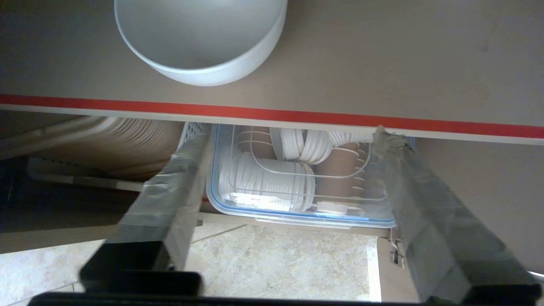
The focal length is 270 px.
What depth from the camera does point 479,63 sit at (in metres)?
0.224

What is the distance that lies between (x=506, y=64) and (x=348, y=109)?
0.132 meters

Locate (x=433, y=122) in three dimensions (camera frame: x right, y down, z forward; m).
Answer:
(0.127, -0.025, 0.218)

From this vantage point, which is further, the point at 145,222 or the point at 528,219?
the point at 528,219

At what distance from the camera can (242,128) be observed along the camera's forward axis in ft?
1.540

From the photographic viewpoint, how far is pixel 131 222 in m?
0.078

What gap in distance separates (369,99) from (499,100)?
0.329 feet

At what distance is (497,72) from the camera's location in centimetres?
22.1

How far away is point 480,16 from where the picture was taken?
0.762 feet

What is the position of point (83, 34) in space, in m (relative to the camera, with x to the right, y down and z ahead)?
(-0.178, -0.111, 0.253)

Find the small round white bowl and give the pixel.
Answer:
(199, 38)

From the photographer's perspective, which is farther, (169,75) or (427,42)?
(427,42)

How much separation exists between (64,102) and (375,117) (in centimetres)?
27.0

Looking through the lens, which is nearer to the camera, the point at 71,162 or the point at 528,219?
the point at 528,219

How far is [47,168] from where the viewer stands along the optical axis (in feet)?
1.572

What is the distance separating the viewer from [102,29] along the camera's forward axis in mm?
253

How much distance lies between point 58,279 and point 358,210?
0.776 metres

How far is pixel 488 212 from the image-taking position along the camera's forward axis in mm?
262
